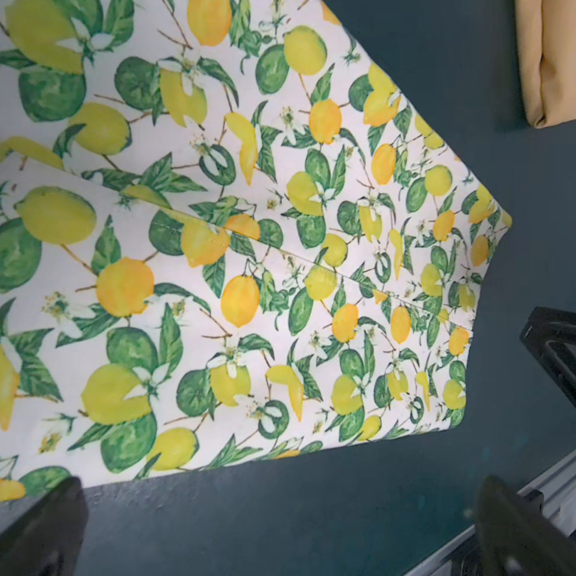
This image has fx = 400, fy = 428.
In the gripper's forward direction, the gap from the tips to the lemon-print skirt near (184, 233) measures 11 cm.
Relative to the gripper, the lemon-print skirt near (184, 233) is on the left.
